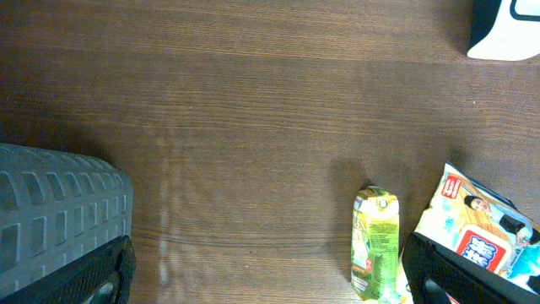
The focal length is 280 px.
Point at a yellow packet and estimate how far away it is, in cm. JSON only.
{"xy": [375, 219], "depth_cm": 33.2}
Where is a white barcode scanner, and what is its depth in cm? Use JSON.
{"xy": [504, 29], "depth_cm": 33.5}
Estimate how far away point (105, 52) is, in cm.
39.0
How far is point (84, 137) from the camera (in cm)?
38.7
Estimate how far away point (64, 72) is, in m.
0.389
